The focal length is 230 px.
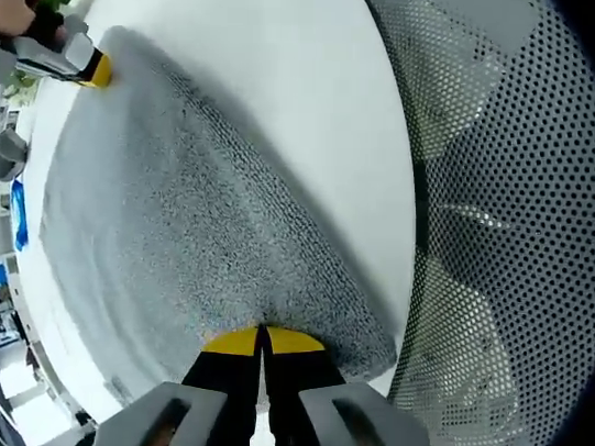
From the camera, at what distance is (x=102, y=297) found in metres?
0.157

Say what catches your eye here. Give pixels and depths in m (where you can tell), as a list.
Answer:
- white table (290, 76): 0.105 m
- mesh chair (511, 197)

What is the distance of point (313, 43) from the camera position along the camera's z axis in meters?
0.099

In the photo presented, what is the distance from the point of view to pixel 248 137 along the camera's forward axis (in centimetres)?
11.2

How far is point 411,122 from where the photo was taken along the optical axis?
0.309ft

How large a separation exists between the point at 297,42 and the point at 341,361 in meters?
0.175

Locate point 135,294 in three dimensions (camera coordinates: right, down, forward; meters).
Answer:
(-0.123, 0.057, 0.142)

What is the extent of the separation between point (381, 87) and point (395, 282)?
9.6 centimetres

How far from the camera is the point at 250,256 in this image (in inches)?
4.43

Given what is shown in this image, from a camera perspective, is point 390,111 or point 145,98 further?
point 145,98

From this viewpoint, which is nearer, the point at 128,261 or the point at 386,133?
the point at 386,133

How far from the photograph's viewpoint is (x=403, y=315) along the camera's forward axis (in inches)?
4.17

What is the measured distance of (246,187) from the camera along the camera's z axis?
109mm

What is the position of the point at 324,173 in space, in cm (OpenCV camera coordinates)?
(1.3, -2.3, 10.7)

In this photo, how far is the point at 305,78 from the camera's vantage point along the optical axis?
0.103 meters

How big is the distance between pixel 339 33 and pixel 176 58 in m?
0.111

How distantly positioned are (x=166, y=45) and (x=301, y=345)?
21.7 cm

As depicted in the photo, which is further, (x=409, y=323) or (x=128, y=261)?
(x=128, y=261)
